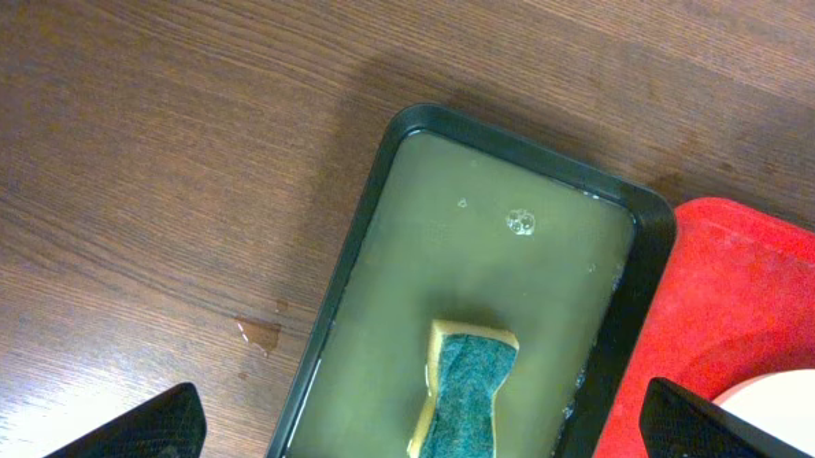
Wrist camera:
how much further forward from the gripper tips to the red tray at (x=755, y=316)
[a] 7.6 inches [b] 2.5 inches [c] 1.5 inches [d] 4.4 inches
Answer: a
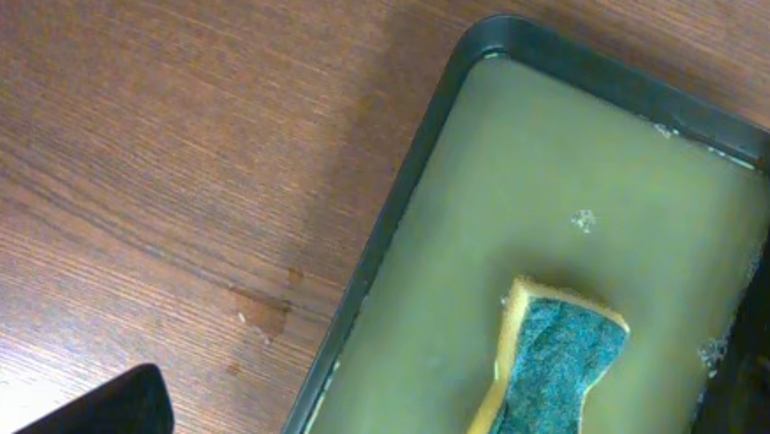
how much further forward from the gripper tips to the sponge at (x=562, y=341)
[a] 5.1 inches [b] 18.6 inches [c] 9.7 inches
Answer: a
